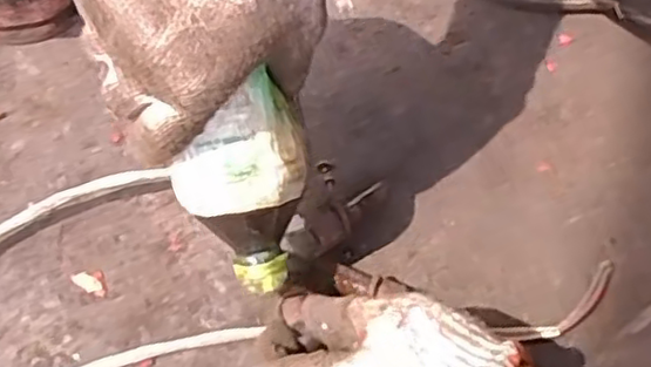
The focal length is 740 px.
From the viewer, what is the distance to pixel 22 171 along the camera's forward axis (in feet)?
1.66

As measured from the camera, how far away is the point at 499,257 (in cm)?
49.7

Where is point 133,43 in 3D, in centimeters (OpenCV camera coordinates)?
(-8.3, -6.0, 31.1)

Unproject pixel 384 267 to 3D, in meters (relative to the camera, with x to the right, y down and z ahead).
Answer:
(0.039, 0.054, 0.494)

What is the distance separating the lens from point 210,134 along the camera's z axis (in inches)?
14.49

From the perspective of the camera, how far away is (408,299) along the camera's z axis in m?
0.39

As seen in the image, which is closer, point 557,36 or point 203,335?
point 203,335

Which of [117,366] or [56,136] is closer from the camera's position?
[117,366]

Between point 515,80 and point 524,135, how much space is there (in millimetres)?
45

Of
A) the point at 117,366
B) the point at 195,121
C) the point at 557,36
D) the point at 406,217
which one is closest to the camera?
the point at 195,121

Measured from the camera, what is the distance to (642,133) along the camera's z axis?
53.6 cm

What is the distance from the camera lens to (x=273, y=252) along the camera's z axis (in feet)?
1.38

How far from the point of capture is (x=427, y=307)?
38.4 centimetres

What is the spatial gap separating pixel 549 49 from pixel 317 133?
0.628 ft

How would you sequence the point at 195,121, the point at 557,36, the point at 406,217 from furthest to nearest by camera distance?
the point at 557,36
the point at 406,217
the point at 195,121

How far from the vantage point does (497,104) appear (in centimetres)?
54.0

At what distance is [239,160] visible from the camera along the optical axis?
371 mm

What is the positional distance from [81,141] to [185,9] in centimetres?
24.1

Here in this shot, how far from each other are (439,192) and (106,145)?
234 millimetres

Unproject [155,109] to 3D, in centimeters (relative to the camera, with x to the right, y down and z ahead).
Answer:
(-8.0, -3.5, 34.5)

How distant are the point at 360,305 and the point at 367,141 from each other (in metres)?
0.15

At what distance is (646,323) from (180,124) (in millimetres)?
315
